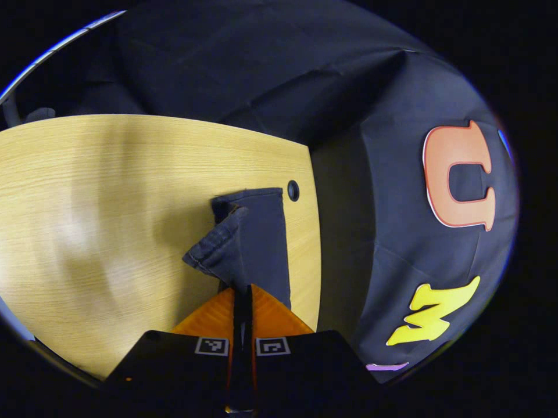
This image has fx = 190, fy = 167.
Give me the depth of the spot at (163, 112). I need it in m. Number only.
0.471
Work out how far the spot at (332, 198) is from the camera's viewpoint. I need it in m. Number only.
0.566
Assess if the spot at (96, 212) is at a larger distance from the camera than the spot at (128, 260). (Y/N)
N
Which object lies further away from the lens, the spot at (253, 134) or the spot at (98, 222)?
spot at (253, 134)
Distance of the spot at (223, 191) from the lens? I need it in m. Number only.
0.299
